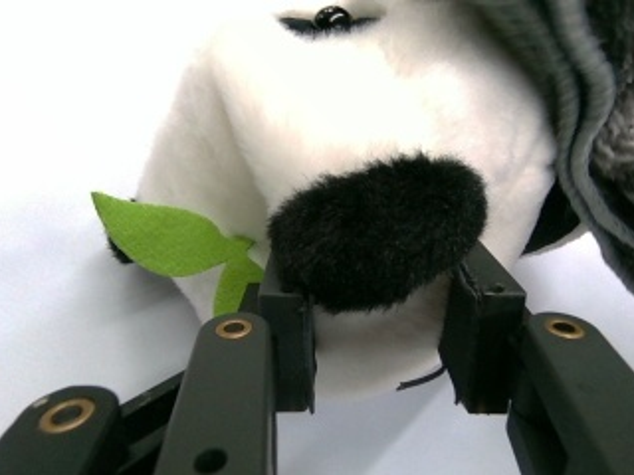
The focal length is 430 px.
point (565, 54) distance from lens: 10 cm
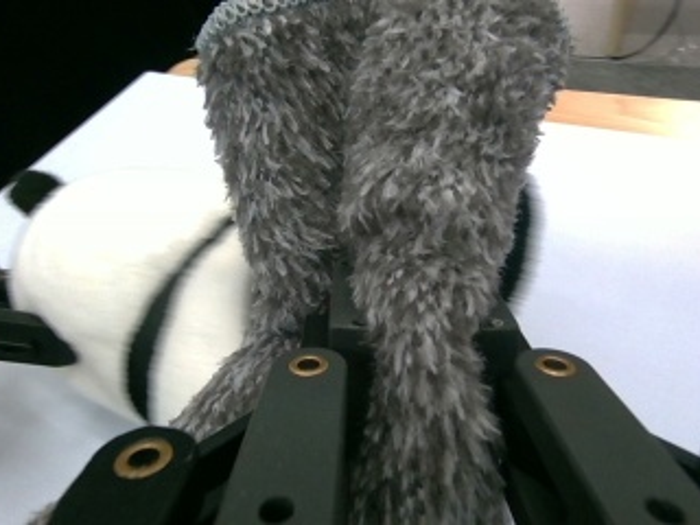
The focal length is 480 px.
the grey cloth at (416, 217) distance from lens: 8 cm
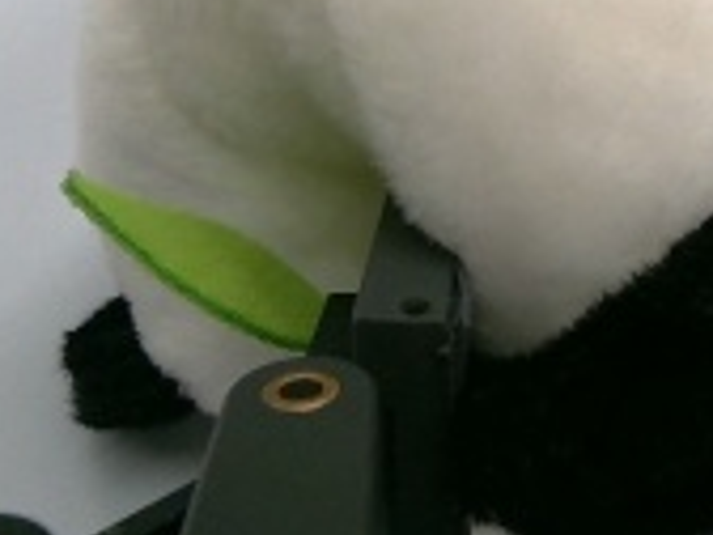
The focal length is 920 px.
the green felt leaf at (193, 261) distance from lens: 11 cm
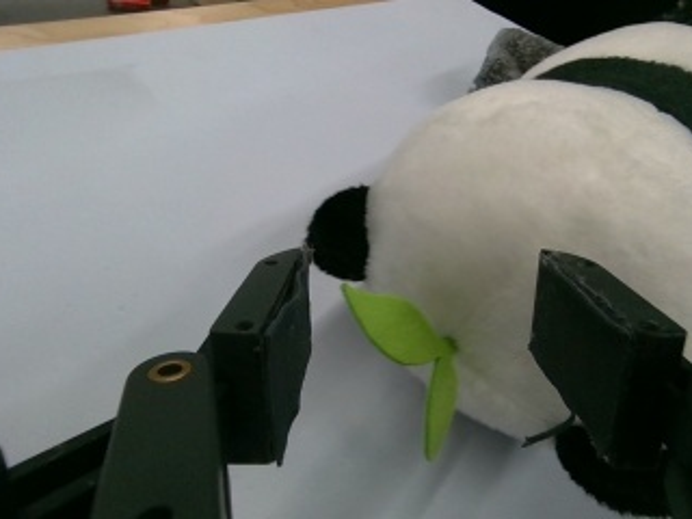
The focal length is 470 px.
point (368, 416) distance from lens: 18 cm
